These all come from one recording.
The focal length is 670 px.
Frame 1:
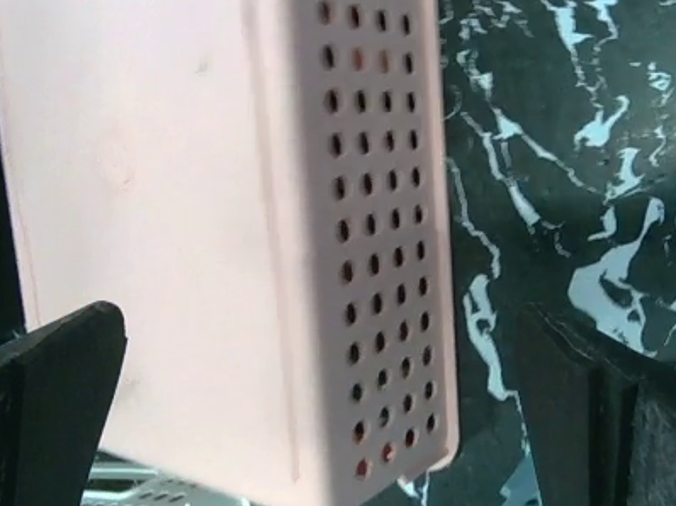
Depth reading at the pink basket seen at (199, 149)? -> ~240 mm
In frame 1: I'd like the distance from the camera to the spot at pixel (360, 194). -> ~238 mm
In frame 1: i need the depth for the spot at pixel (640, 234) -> ~233 mm
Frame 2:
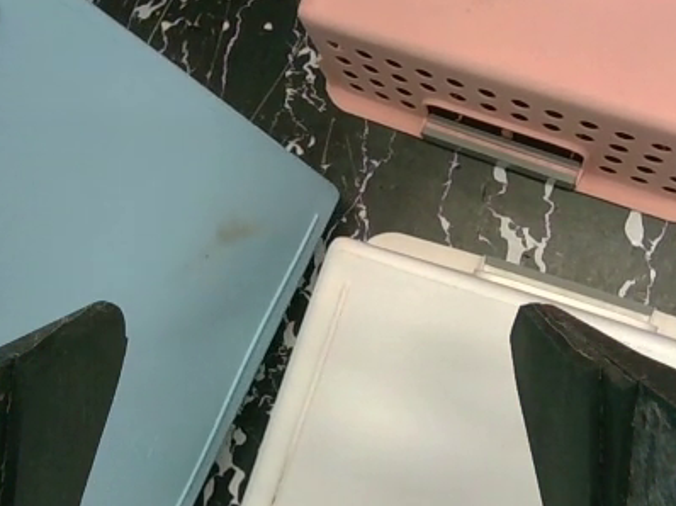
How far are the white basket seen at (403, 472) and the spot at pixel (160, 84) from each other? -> ~164 mm
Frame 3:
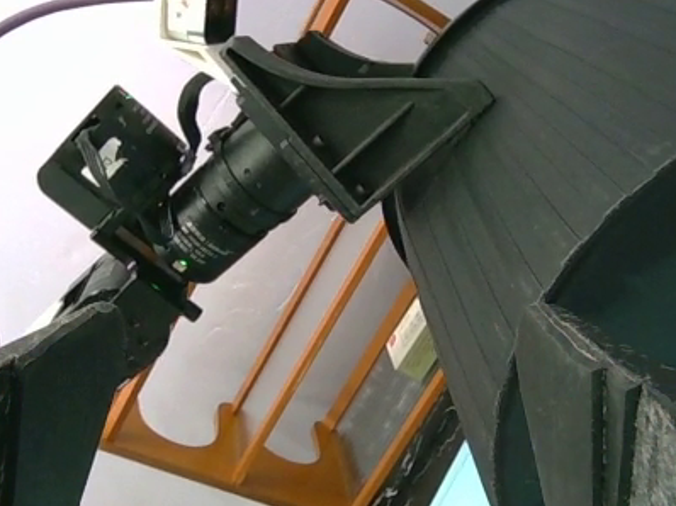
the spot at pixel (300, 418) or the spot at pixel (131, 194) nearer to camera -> The spot at pixel (131, 194)
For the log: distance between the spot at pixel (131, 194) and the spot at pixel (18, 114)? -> ~437 mm
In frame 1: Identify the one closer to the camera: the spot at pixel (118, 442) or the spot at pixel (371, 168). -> The spot at pixel (371, 168)
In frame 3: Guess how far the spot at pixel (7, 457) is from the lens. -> ~97 mm
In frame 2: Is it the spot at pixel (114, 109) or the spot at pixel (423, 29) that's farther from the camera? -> The spot at pixel (423, 29)
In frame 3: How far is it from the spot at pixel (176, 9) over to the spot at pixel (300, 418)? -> ~629 mm
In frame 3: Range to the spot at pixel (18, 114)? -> ~719 mm
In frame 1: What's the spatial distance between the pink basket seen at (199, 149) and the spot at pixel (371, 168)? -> ~62 mm
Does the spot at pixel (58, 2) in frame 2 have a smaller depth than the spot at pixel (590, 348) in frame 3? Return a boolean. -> False
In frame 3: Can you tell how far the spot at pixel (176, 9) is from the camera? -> ~339 mm
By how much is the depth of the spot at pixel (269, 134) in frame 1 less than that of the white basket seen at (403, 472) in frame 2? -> 35 mm
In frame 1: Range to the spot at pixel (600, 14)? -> ~229 mm
